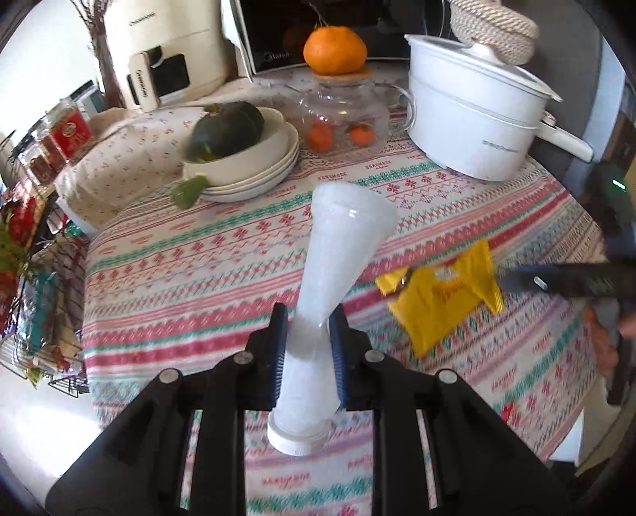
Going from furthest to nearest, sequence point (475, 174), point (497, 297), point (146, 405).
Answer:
point (475, 174) → point (497, 297) → point (146, 405)

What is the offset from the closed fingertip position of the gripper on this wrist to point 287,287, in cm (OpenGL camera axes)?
(-1.9, 0.0, -10.1)

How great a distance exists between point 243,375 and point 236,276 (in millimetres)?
183

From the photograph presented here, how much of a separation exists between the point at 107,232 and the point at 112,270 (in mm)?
97

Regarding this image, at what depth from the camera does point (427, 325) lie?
176 millimetres

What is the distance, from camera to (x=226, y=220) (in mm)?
292

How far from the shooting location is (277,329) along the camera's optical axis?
0.092 metres

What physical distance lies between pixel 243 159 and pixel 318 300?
214mm

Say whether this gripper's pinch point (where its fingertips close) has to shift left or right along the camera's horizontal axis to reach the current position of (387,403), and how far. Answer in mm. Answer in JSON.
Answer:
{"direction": "right", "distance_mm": 22}

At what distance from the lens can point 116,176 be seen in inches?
13.71

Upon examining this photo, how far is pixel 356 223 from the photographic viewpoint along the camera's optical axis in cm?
9.7

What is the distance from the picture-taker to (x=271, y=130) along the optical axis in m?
0.280

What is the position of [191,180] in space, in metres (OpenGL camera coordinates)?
(-0.133, 0.080, -0.249)

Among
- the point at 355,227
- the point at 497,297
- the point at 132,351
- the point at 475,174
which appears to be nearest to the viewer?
the point at 355,227

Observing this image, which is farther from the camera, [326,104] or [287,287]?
[326,104]

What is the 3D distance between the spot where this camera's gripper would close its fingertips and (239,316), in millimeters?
112

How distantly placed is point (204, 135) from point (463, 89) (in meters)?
0.320

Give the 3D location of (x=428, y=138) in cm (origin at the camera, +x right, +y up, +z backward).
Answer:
(17.1, 15.9, -29.1)

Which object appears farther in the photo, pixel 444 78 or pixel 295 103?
pixel 295 103

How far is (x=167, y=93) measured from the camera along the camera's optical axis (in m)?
0.326

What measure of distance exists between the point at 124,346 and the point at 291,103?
38.3 cm

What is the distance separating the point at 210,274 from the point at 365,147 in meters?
0.288

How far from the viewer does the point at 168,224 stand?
0.985 feet

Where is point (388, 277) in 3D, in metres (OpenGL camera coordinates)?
(0.076, -0.025, -0.222)

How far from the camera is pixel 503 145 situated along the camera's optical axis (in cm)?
21.6

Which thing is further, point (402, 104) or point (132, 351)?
point (402, 104)

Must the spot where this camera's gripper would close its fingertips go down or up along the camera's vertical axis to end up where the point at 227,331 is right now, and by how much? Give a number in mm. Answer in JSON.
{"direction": "down", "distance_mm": 41}
